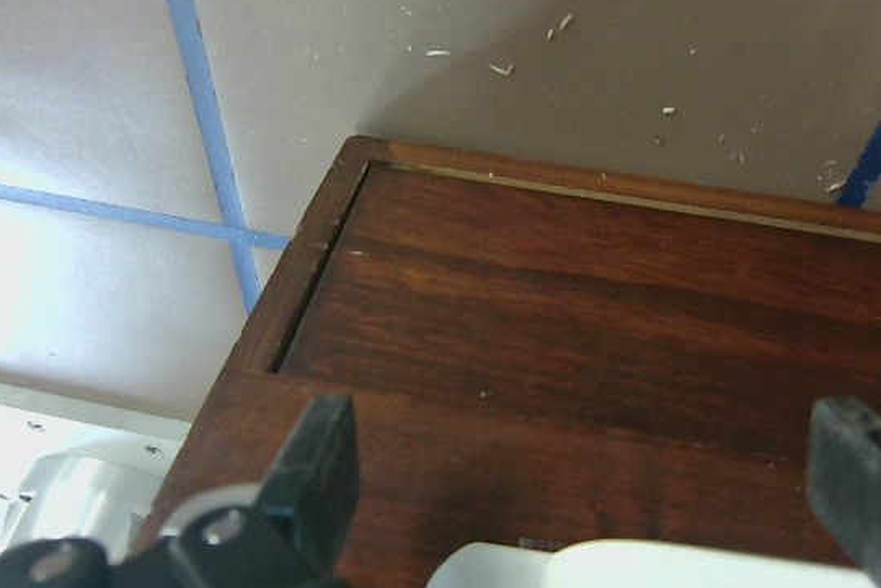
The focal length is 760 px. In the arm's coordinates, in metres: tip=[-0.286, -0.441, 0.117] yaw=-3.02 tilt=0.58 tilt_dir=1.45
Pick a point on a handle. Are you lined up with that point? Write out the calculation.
Handle: at (679, 577)
Spot straight below the gripper: (628, 70)
Offset right in the picture ≈ 0.026 m
Offset up in the picture ≈ -0.052 m
Picture right, in the arm's axes = (cos(yaw), sin(yaw)) = (cos(-3.02), sin(-3.02)) = (-0.993, -0.121)
Picture up, in the arm's axes = (-sin(yaw), cos(yaw)) = (0.121, -0.993)
Move = offset right × picture right + offset up × picture up = 0.026 × (-0.993, -0.121) + (-0.052) × (0.121, -0.993) = (-0.032, 0.048) m
Target = tip + move = (-0.286, -0.441) + (-0.032, 0.048) = (-0.318, -0.393) m
Distance to move = √((-0.032)² + 0.048²) = 0.058 m
Lined up (within 0.02 m)? 0.058 ≥ 0.02, so no
